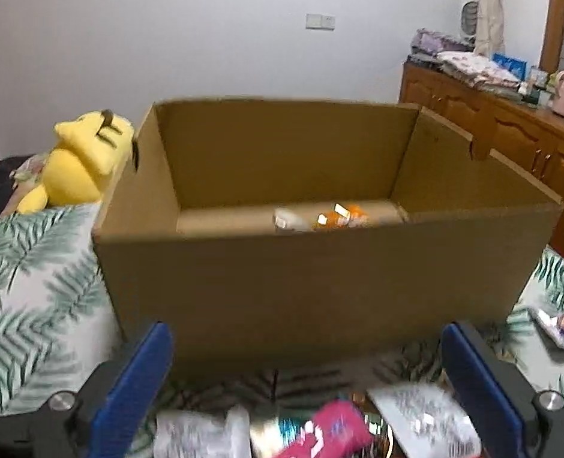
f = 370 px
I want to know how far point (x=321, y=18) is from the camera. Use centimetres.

Close to 183.0cm.

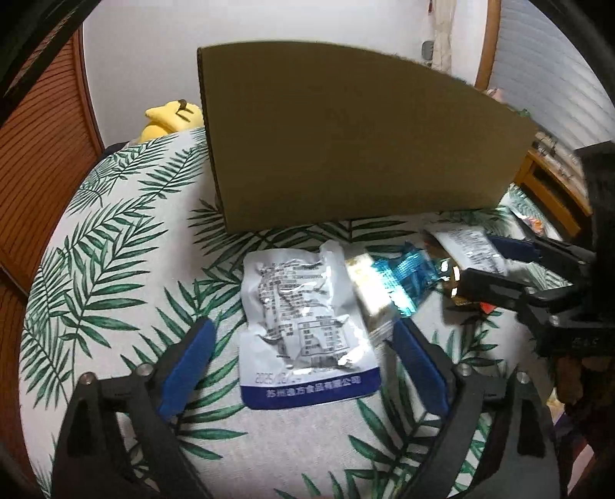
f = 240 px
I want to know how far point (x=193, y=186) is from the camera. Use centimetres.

Close to 19.8cm.

